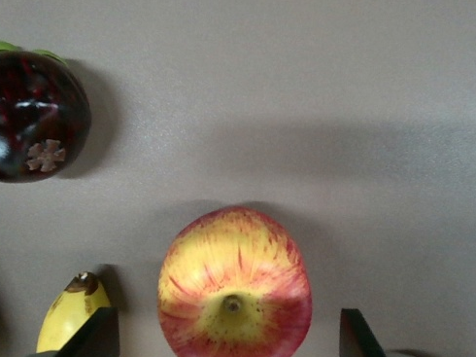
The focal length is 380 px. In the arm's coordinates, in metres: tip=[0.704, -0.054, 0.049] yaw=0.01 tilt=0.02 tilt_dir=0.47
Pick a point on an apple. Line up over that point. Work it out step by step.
Apple: at (233, 307)
Where the gripper would land: (229, 329)
Offset right in the picture ≈ 0.003 m
Offset up in the picture ≈ 0.013 m
Picture right, in the arm's axes = (cos(yaw), sin(yaw)) = (cos(0.01), sin(0.01)) = (1.000, 0.010)
Picture up, in the arm's axes = (-sin(yaw), cos(yaw)) = (-0.010, 1.000)
Move = offset right × picture right + offset up × picture up = 0.003 × (1.000, 0.010) + 0.013 × (-0.010, 1.000) = (0.003, 0.013) m
Goal = tip + move = (0.704, -0.054) + (0.003, 0.013) = (0.707, -0.041) m
Distance to move = √(0.003² + 0.013²) = 0.013 m
Lined up before moving (within 0.02 m)? 0.013 < 0.02, so yes
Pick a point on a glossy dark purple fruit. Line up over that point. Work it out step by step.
Glossy dark purple fruit: at (12, 115)
Where the gripper would land: (229, 329)
Offset right in the picture ≈ -0.086 m
Offset up in the picture ≈ 0.094 m
Picture right, in the arm's axes = (cos(yaw), sin(yaw)) = (cos(0.01), sin(0.01)) = (1.000, 0.010)
Picture up, in the arm's axes = (-sin(yaw), cos(yaw)) = (-0.010, 1.000)
Move = offset right × picture right + offset up × picture up = -0.086 × (1.000, 0.010) + 0.094 × (-0.010, 1.000) = (-0.087, 0.093) m
Goal = tip + move = (0.704, -0.054) + (-0.087, 0.093) = (0.617, 0.039) m
Distance to move = √((-0.087)² + 0.093²) = 0.127 m
Lined up before moving (within 0.02 m)? 0.127 ≥ 0.02, so no
